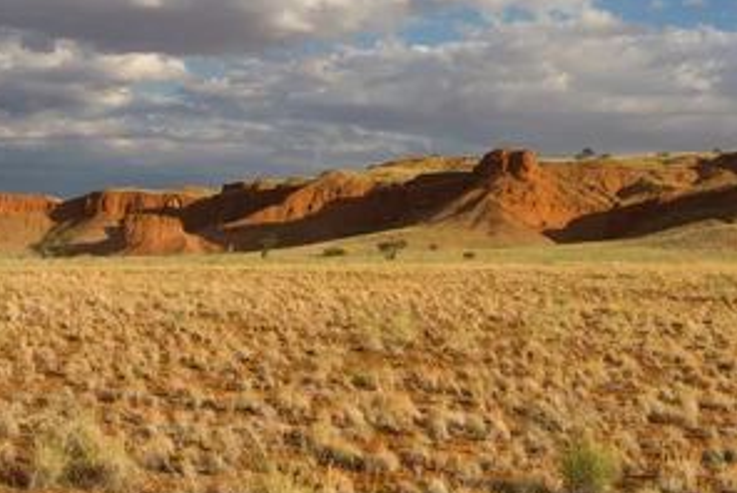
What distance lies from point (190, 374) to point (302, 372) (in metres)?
1.84

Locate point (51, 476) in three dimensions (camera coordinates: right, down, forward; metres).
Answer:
(-2.85, 2.07, 8.41)

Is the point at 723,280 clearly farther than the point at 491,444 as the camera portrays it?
Yes

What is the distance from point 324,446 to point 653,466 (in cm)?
346

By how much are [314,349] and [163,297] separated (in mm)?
11639

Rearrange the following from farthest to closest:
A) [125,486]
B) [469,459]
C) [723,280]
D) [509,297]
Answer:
[723,280] → [509,297] → [469,459] → [125,486]

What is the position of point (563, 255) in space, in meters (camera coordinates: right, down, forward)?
(14.98, 0.67, 70.93)

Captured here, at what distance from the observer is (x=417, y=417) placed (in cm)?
1206

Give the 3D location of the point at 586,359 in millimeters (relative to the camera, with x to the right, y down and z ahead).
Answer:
(4082, 2122, 17414)

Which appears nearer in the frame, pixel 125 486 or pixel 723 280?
pixel 125 486

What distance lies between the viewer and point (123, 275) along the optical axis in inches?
1697

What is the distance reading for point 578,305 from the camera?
28272 mm

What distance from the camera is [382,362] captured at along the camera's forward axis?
56.0 feet

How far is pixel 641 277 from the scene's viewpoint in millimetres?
42612

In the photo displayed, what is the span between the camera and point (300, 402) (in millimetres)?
12727

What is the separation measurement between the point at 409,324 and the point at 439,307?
5.45m

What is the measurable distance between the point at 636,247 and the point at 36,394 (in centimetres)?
7086

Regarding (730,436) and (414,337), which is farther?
(414,337)

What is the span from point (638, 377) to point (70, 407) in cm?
911

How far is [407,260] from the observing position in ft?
226

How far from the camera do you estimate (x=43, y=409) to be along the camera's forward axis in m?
11.9

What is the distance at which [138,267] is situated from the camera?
2156 inches

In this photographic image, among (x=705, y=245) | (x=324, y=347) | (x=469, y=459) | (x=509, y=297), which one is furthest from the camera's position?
(x=705, y=245)
